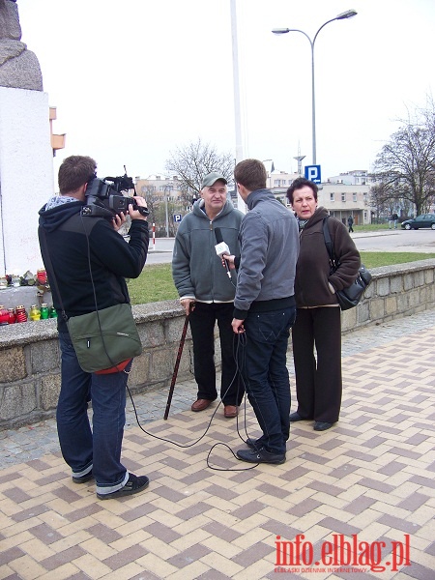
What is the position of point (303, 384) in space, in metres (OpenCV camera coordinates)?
(0.64, 0.70, 4.44)

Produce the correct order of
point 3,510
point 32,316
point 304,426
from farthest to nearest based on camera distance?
point 32,316, point 304,426, point 3,510

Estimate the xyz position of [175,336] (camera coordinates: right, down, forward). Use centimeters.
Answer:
(-38, 43, 540)

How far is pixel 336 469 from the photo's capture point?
3.61m

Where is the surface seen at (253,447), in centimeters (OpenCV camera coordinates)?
(23, 101, 381)

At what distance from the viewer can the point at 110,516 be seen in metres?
3.11

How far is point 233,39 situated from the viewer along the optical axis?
13.9m

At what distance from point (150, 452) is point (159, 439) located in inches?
9.3

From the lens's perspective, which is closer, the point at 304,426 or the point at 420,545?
the point at 420,545

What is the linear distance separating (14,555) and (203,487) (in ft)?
3.55

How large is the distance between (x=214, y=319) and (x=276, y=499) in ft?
5.87

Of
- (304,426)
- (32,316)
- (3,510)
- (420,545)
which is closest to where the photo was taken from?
(420,545)

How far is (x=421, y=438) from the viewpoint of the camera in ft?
13.3

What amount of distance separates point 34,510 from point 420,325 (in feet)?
19.9

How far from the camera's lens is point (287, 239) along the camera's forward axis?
3605mm

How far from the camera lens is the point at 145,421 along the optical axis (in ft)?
14.9

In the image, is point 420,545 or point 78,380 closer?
point 420,545

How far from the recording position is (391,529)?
2.89 metres

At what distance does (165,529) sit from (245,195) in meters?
2.01

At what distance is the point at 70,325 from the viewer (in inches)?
121

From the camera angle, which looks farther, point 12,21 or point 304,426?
point 12,21

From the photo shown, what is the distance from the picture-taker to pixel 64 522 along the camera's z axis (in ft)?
10.0

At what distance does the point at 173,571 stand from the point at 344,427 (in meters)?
2.07
